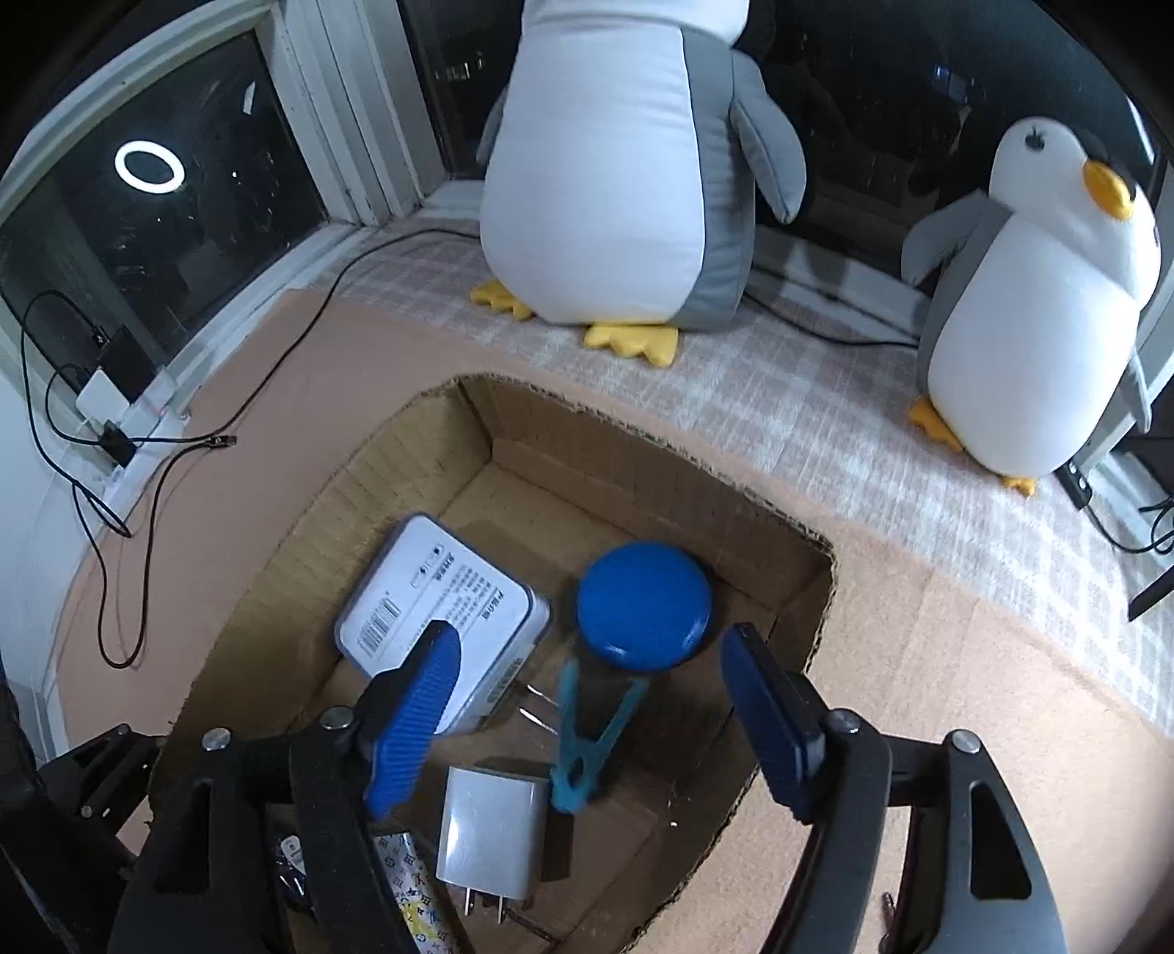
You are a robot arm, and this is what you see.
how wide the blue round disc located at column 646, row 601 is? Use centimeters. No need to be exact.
5
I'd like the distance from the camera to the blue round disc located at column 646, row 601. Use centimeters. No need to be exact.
16
